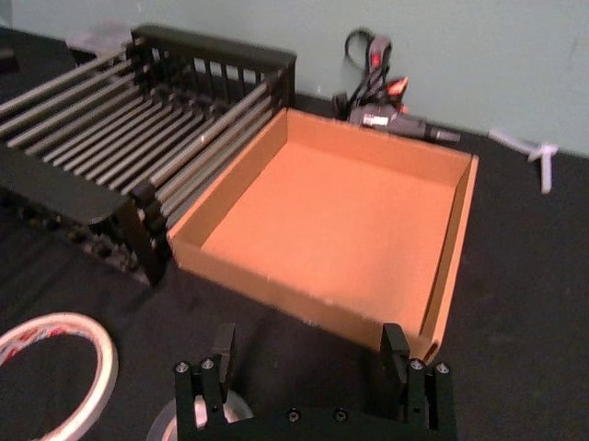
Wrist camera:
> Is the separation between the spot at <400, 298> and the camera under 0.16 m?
No
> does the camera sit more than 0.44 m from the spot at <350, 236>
No
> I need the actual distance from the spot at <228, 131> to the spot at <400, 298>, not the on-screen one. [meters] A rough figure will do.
0.20 m or so.
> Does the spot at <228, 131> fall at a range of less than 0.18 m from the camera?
No
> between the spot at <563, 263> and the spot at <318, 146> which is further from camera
That's the spot at <318, 146>.
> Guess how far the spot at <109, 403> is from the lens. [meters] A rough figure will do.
Looks like 0.22 m.
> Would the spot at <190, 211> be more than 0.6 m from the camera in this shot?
No
